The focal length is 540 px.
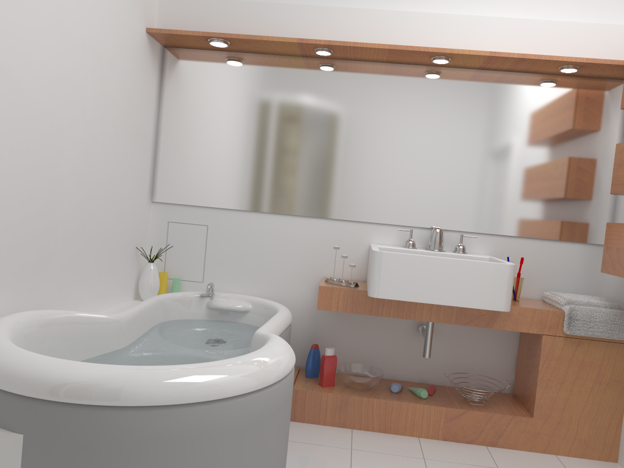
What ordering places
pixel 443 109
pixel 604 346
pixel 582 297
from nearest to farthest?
pixel 604 346 → pixel 582 297 → pixel 443 109

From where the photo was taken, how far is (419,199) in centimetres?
300

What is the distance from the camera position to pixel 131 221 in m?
2.88

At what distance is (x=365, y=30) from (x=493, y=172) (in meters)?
1.03

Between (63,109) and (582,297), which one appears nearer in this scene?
(63,109)

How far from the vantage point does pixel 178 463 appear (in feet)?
4.41

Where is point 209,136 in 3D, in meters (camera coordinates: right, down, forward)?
(-0.59, -0.55, 3.09)

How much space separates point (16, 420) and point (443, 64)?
2546 millimetres

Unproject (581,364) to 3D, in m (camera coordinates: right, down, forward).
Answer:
(1.31, 0.63, 2.62)

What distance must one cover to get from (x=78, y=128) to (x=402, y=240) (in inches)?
68.3

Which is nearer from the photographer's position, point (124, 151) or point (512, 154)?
point (124, 151)

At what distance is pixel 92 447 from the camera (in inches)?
50.5

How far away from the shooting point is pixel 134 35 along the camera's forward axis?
270 centimetres

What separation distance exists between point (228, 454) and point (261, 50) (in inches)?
87.1

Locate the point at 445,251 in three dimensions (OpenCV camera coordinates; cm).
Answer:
(72, 10, 290)

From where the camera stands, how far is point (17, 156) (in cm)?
188

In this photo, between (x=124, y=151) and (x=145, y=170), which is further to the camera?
(x=145, y=170)

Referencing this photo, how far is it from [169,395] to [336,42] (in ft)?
6.65

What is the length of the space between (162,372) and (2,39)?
122cm

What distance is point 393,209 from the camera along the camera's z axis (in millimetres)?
3012

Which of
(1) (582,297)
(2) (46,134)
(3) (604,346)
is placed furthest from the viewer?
(1) (582,297)

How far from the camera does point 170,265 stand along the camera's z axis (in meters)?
3.15

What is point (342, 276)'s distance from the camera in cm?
284
